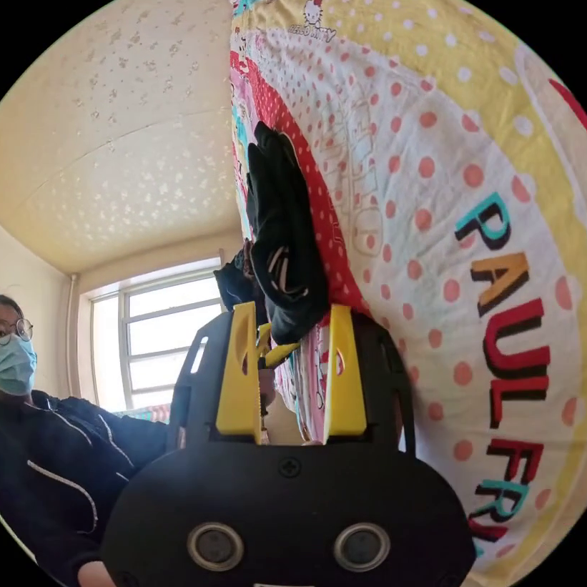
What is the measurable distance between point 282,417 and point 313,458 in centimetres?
144.1

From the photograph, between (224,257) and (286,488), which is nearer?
(286,488)

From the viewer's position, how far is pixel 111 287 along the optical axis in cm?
149.0

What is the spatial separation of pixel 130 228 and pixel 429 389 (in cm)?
194.8

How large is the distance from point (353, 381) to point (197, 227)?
184.5cm

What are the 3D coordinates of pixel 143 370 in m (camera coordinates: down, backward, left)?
(0.664, -1.413, 1.360)

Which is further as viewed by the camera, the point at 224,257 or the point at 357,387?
the point at 224,257

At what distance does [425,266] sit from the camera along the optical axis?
0.068 meters

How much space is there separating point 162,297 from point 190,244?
577 mm

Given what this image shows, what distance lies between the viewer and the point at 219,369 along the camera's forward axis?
7.4 centimetres

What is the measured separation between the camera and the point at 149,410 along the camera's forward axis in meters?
1.119

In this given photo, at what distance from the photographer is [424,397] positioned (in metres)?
0.066

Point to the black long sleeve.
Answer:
[285,249]

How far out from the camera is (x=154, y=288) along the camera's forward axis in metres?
1.691

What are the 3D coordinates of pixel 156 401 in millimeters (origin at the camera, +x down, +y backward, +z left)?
(905, -1326, 1188)

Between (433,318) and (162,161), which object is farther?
(162,161)

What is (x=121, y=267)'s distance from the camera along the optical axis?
149.8 cm

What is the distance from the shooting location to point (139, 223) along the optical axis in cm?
128.9
